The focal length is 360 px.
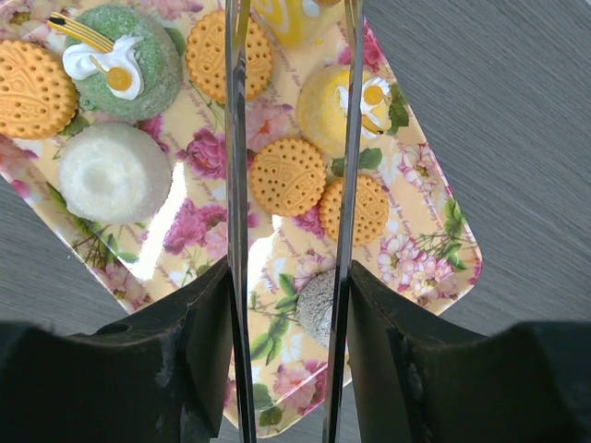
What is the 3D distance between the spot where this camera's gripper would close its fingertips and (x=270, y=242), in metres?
0.09

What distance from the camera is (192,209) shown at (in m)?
0.22

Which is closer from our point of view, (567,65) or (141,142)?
(141,142)

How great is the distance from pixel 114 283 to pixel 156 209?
51 mm

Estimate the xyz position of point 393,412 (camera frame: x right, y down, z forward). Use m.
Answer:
(0.019, 0.038, 0.070)

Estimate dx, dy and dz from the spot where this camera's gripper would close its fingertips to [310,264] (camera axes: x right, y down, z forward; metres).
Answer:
(0.012, 0.011, 0.096)

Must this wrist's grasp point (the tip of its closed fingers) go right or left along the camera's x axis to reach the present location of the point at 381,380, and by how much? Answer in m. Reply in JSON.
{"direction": "right", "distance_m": 0.022}

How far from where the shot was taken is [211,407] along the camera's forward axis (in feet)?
0.33

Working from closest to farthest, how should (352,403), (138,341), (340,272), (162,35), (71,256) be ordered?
1. (138,341)
2. (340,272)
3. (162,35)
4. (71,256)
5. (352,403)

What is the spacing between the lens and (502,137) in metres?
0.27

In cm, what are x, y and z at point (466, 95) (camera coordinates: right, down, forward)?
(12.0, -8.8, 25.3)

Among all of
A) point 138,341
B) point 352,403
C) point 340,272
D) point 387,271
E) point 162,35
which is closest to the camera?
point 138,341

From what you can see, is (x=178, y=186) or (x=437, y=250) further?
(x=437, y=250)

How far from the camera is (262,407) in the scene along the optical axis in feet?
0.86

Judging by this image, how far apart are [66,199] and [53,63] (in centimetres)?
7.0

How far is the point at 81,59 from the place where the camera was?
16.3 cm

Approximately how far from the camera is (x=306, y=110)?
213 millimetres

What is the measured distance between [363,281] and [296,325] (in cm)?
15.3

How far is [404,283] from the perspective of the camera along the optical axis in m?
0.27

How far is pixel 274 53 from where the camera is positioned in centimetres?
21.3

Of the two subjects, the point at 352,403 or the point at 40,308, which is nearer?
the point at 40,308

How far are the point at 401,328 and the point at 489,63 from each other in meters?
0.25

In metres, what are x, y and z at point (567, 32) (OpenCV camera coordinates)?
(0.198, -0.138, 0.262)

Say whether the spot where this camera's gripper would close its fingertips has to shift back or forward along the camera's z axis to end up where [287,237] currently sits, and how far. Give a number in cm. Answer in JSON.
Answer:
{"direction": "forward", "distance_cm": 8.8}

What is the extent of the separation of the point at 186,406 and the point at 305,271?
171mm

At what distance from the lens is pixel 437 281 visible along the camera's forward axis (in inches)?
10.82

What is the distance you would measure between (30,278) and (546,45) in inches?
14.88
